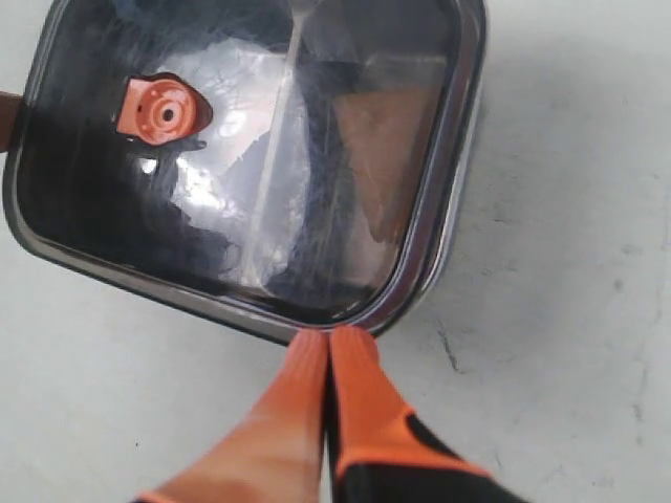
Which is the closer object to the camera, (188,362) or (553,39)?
(553,39)

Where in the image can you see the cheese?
(383, 157)

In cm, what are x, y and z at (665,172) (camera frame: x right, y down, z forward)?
(13.1, -2.3, 20.7)

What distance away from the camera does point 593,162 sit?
219 millimetres

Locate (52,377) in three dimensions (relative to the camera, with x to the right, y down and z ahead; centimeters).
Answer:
(-18.6, 9.9, 34.6)

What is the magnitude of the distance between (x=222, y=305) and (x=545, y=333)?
0.441 ft

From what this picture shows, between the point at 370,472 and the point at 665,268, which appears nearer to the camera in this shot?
the point at 370,472

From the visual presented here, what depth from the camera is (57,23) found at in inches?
9.75

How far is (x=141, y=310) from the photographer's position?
0.319 meters

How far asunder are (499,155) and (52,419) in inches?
12.63

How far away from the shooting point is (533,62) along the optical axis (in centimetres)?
23.4

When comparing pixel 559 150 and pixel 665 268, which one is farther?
pixel 559 150

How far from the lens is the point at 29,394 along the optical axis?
1.163 ft

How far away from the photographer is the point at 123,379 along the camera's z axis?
318 mm

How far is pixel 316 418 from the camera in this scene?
80mm

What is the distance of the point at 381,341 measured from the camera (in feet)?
0.821

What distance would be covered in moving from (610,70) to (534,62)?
3.1cm

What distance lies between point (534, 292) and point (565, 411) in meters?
0.049
